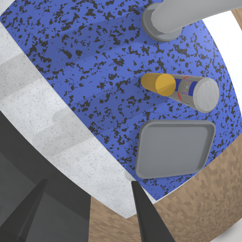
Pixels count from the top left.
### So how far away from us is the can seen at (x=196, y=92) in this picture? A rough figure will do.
19 cm

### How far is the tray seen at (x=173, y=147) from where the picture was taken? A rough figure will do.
36 cm

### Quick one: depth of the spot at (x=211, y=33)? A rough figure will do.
29 cm

